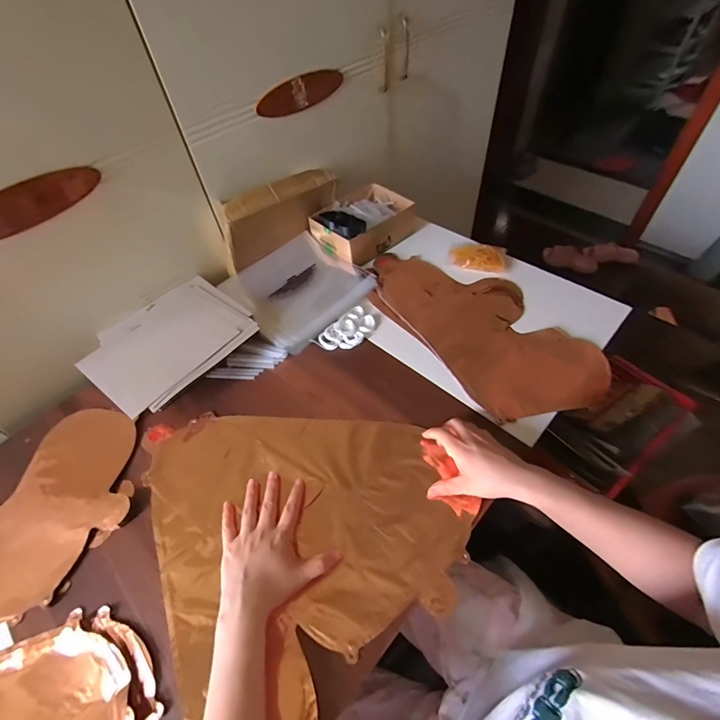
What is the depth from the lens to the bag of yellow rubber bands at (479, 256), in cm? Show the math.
Edge pixels: (449, 254), (508, 261)
True size across the line of sight ≈ 11.5 cm
Apparent size = √((508 − 449)² + (261 − 254)²) = 59 px
Focal length ≈ 370 px
Distance from the camera = focal length × true size ÷ apparent size = 370 × 11.5 ÷ 59 = 72.1 cm
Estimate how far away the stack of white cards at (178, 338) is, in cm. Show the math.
Edge pixels: (101, 392), (225, 294)
True size across the line of sight ≈ 25.2 cm
Apparent size = √((225 − 101)² + (392 − 294)²) = 158 px
Distance from the camera = focal length × true size ÷ apparent size = 370 × 25.2 ÷ 158 = 59.0 cm
